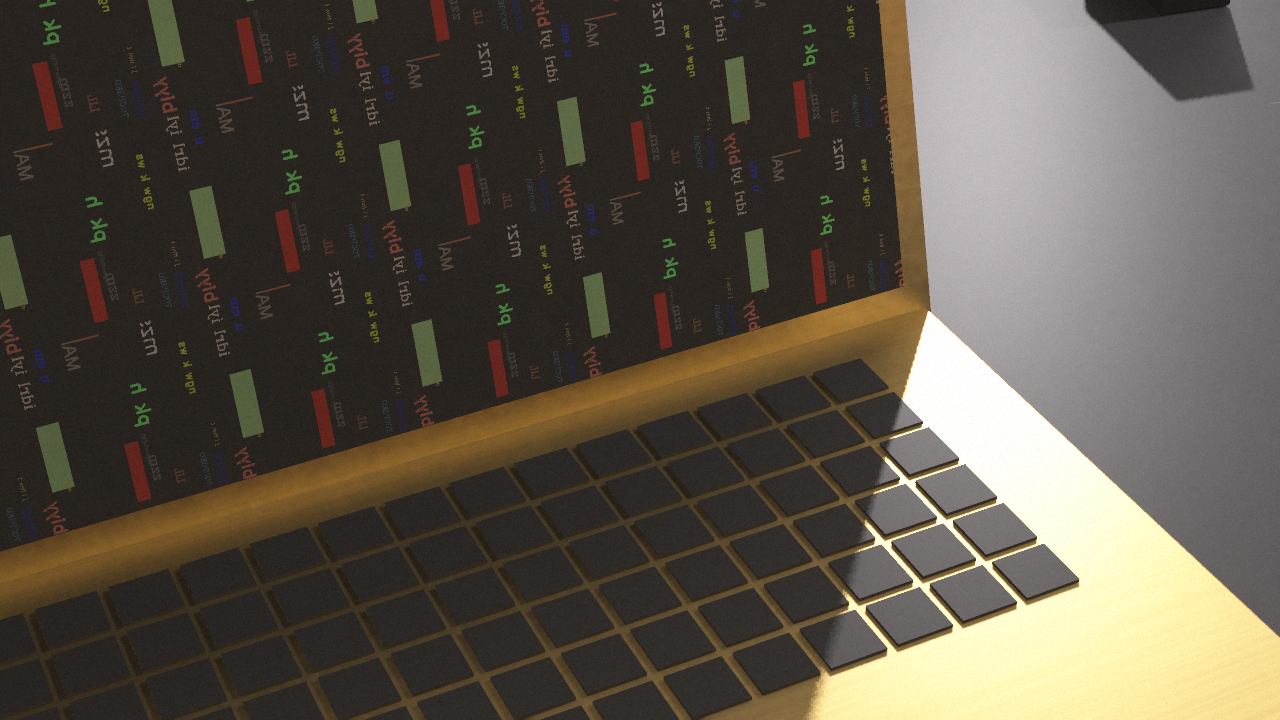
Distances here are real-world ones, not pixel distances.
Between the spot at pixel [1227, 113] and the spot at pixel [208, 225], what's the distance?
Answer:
39.6 cm
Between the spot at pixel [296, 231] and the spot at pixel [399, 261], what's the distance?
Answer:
3.0 cm
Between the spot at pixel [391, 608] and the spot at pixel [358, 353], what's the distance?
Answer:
7.5 cm
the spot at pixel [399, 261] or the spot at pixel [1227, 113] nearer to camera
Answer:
the spot at pixel [399, 261]
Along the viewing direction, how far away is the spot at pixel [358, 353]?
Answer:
58.0 cm
